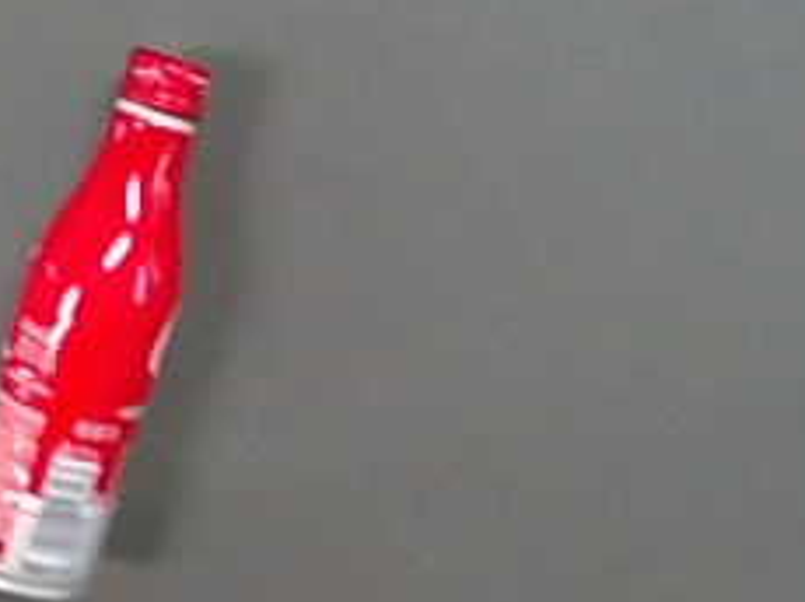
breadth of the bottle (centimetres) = 4.9
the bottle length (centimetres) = 18.5
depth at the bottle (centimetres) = 43.4
